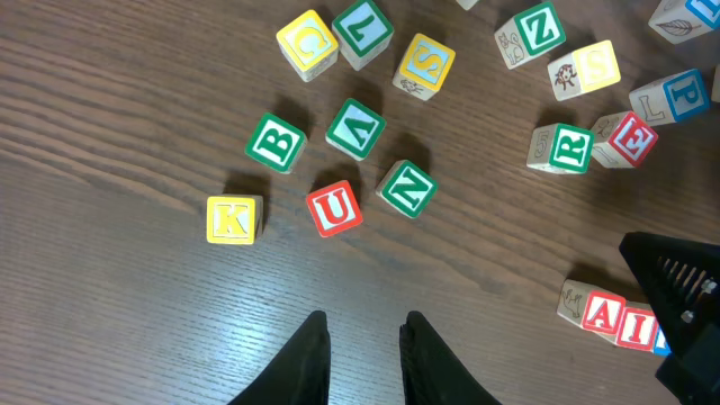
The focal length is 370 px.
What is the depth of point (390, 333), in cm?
28.1
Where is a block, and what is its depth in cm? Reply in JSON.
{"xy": [429, 57], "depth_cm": 23.9}
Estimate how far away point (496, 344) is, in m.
0.29
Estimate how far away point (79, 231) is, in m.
0.26
